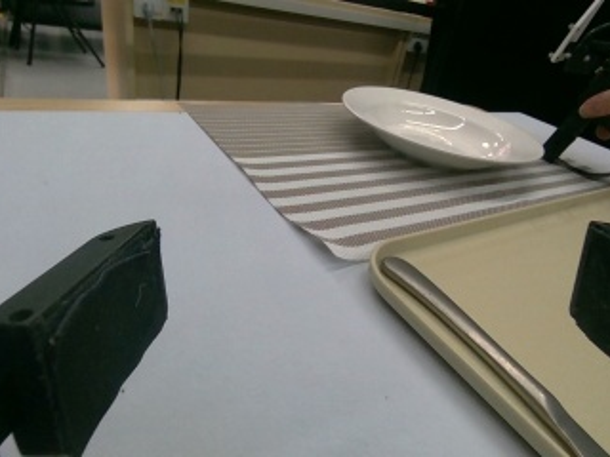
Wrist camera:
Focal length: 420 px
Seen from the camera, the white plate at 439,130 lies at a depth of 19.3 in.
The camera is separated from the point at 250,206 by 11.1 in.
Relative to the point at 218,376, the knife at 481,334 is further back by 1.2 in.
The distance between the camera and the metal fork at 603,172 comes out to 19.9 in.
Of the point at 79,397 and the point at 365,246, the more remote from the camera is the point at 365,246.
